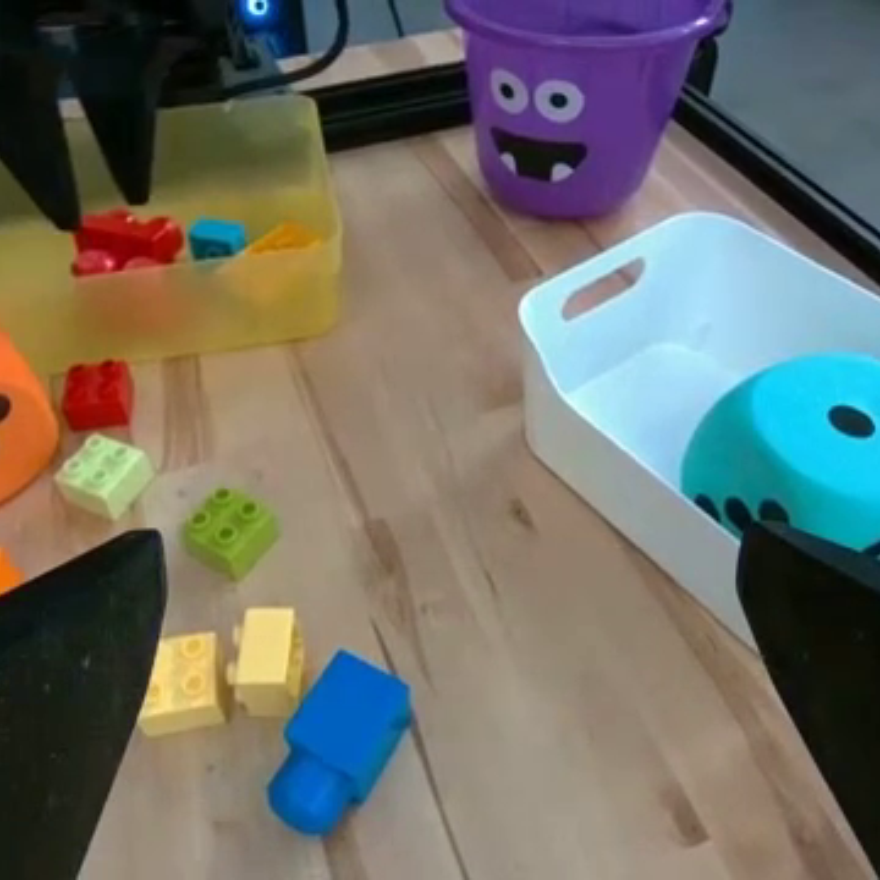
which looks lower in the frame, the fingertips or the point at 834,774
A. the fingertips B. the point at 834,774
B. the point at 834,774
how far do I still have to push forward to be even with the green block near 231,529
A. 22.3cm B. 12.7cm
A. 22.3cm
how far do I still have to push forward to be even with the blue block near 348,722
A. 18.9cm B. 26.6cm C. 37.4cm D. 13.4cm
D. 13.4cm
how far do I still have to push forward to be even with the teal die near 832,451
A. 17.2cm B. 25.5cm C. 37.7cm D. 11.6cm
A. 17.2cm
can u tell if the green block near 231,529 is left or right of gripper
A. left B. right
A. left
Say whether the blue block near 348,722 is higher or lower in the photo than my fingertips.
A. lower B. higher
A. lower
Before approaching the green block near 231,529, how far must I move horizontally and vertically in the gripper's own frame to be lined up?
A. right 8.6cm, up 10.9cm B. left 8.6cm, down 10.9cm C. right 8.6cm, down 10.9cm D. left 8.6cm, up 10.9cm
B. left 8.6cm, down 10.9cm
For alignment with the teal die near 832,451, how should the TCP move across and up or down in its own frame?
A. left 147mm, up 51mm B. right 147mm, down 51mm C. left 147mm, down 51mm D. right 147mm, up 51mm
B. right 147mm, down 51mm
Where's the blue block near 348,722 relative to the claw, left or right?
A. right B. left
B. left
